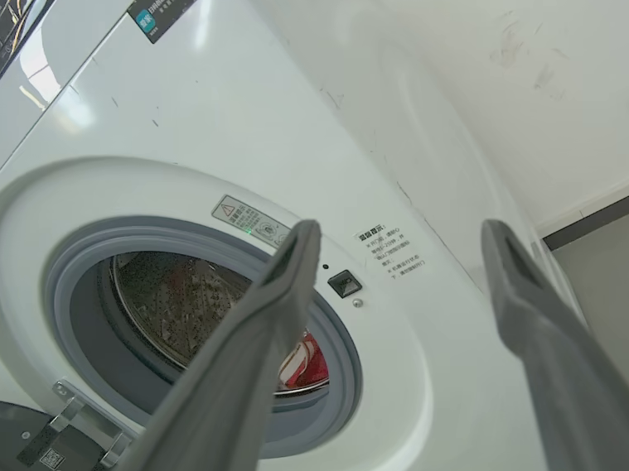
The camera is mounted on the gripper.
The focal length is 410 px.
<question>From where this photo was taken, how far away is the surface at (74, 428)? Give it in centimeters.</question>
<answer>It's 56.8 cm away.</answer>
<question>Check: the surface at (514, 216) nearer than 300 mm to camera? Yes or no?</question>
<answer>no</answer>
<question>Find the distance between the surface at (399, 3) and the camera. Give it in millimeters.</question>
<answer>745 mm.</answer>
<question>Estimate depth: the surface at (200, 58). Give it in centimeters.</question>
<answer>That's 27.0 cm.</answer>
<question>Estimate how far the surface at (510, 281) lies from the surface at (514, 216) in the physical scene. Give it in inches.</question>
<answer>Close to 24.7 in.</answer>
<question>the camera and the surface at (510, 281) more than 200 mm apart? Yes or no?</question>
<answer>no</answer>
